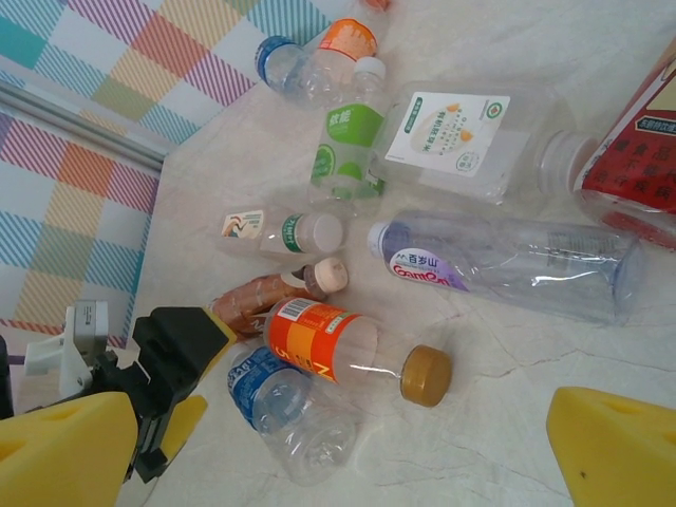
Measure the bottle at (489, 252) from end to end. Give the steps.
Actual size ≈ 18.1 cm
Opposite edges: (371, 229), (638, 283)
Size in the image = √((638 - 371)² + (283 - 229)²) = 272 px
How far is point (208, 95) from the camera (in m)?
0.72
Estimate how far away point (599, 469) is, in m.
0.08
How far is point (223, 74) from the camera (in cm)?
67.8
